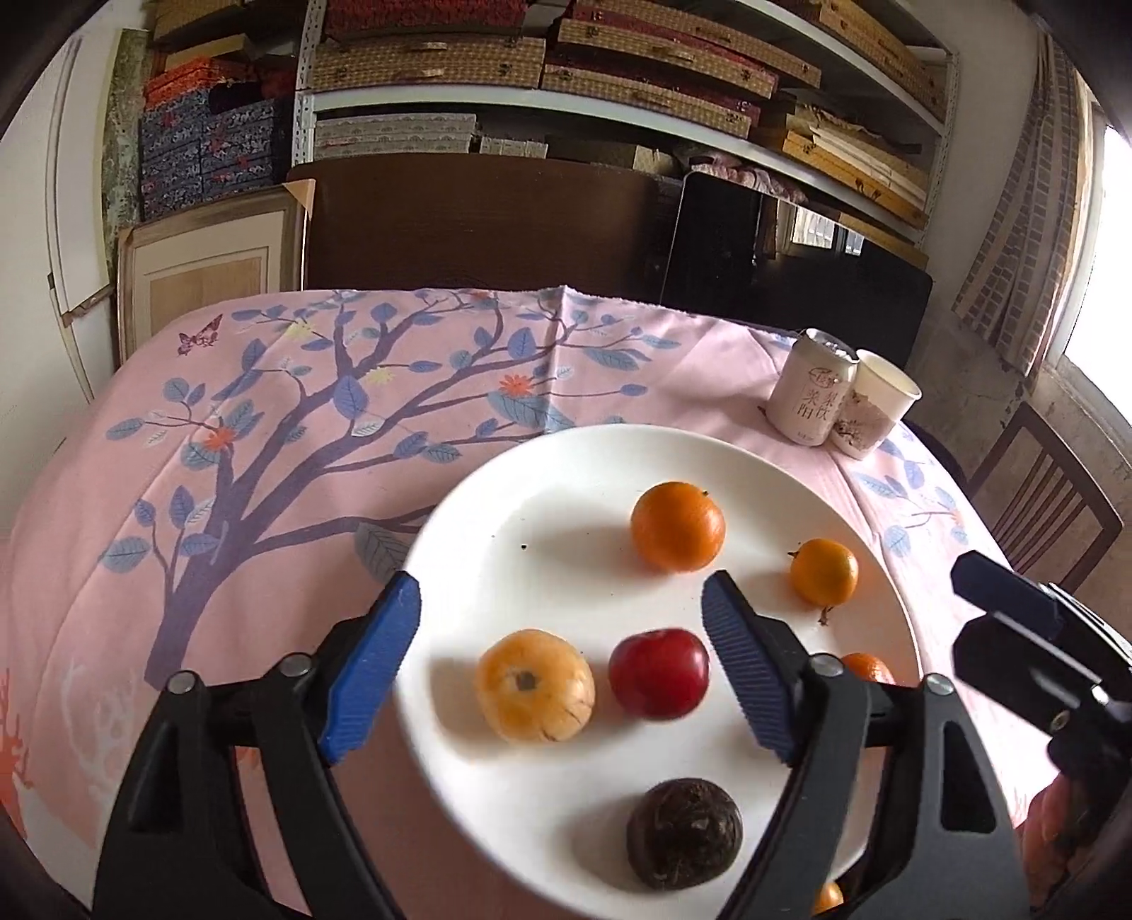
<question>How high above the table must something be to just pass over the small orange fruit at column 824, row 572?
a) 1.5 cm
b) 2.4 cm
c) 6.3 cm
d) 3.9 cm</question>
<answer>d)</answer>
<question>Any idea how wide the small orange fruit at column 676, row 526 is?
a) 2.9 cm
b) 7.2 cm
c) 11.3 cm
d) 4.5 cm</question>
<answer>d)</answer>
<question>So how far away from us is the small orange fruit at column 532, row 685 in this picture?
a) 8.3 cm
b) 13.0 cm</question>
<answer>b)</answer>
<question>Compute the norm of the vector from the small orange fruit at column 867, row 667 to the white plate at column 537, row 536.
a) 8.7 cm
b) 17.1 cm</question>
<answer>b)</answer>
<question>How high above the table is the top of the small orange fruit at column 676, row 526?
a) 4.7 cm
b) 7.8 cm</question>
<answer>a)</answer>
